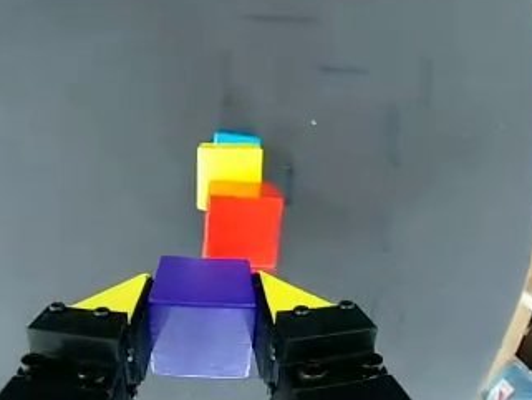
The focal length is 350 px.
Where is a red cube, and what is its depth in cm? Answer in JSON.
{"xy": [242, 219], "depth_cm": 13.5}
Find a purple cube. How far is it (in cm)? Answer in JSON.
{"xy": [201, 299], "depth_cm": 9.2}
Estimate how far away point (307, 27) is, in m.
0.240
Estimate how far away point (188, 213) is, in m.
0.255
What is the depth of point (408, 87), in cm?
24.2
